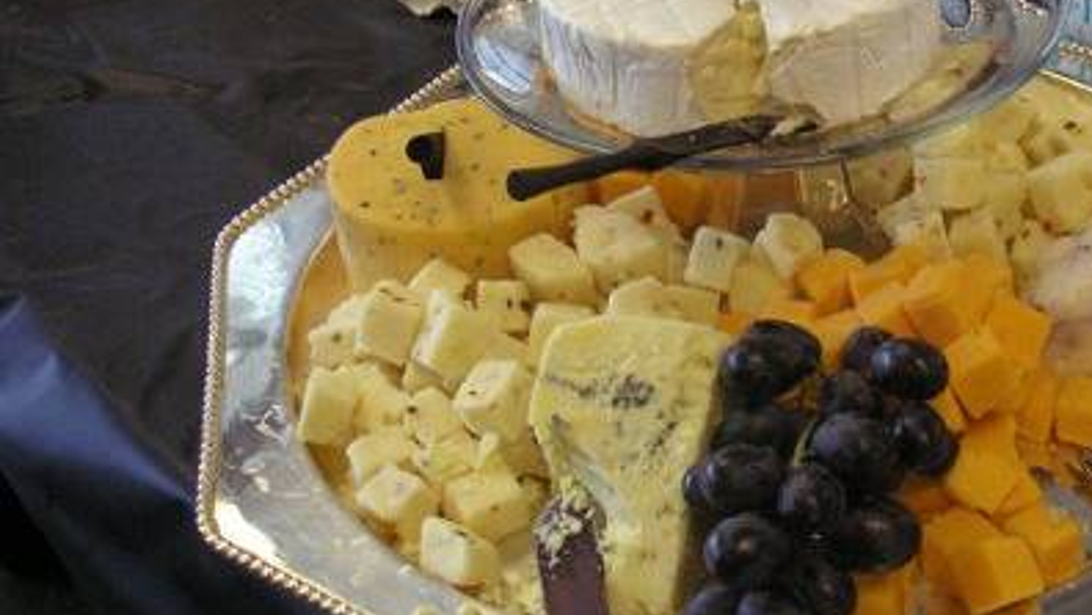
The glass cake stand seen at column 963, row 81 and the blue cheese wedge seen at column 632, row 448 are 215 mm apart.
The range from the camera to the glass cake stand is 851 mm.
